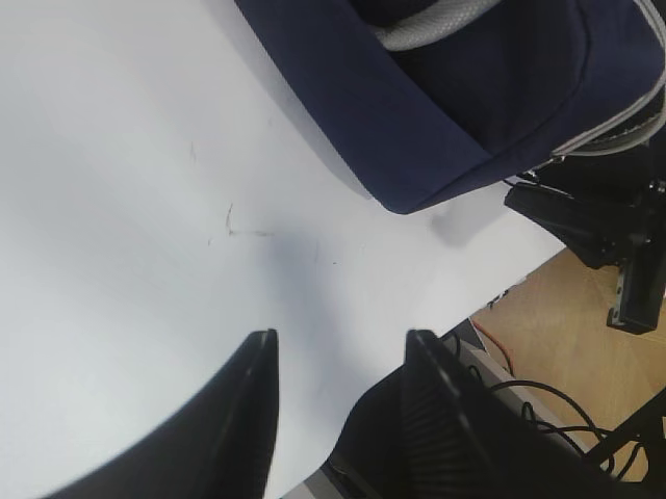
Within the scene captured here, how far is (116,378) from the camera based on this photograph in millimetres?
329

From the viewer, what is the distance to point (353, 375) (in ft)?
1.223

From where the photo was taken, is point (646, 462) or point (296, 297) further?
point (646, 462)

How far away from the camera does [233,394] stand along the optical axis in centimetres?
8.7

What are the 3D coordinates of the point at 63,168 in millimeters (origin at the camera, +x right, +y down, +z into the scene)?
(-167, -39, 320)

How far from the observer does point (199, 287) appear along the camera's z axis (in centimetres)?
34.2

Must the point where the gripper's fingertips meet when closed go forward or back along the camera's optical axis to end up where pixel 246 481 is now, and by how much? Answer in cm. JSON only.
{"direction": "back", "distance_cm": 3.8}

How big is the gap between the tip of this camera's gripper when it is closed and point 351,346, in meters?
0.257

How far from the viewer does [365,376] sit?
375 millimetres

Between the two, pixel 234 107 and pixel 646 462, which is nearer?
pixel 234 107

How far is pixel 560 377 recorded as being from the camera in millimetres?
1316

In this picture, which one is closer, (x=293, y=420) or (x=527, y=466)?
(x=527, y=466)

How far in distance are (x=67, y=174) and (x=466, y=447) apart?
315 millimetres

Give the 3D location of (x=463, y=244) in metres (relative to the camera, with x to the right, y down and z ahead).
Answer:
(0.101, 0.010, 0.396)

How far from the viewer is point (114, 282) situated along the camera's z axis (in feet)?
1.076

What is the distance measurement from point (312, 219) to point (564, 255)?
1.139 meters

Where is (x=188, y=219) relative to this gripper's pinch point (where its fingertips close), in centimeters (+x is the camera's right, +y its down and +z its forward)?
(-9.8, -4.4, 21.7)

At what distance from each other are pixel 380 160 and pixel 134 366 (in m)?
0.205

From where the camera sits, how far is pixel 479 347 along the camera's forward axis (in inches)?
42.81

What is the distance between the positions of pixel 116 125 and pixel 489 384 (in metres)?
0.752

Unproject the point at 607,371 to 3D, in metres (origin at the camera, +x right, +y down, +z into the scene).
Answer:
(0.720, 0.367, 1.359)

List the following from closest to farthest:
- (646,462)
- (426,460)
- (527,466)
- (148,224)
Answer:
1. (527,466)
2. (426,460)
3. (148,224)
4. (646,462)

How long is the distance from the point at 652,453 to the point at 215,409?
0.629m

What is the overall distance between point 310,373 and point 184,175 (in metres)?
0.162

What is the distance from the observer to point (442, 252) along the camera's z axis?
1.283 feet

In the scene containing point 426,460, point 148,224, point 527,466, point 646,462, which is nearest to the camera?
point 527,466

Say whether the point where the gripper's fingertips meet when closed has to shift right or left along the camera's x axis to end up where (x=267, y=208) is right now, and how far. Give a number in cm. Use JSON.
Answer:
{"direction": "left", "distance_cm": 4.8}
